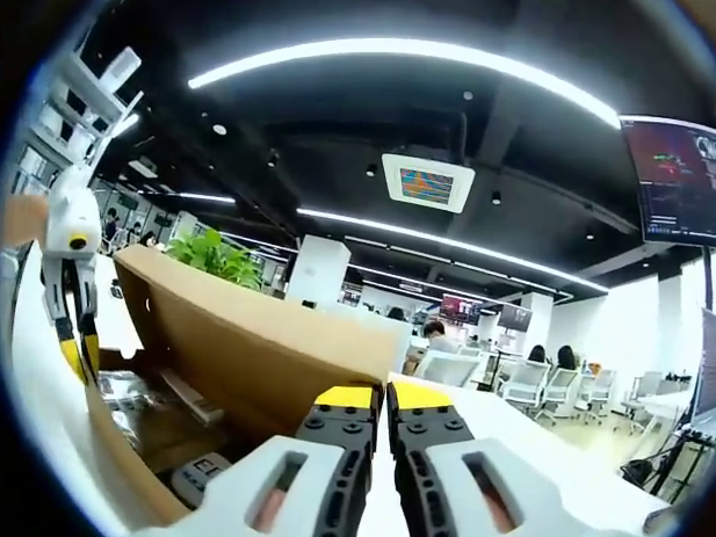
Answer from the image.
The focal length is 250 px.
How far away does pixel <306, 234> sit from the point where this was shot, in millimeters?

Approx. 5215 mm.

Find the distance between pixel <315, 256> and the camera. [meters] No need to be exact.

Approx. 5.10 m.

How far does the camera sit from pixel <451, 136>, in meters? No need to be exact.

Approx. 1.96 m.

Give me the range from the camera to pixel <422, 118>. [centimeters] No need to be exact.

Approx. 187 cm.

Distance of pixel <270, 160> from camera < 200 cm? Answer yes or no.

No.

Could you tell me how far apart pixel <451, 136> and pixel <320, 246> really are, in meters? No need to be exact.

Approx. 3.70 m.

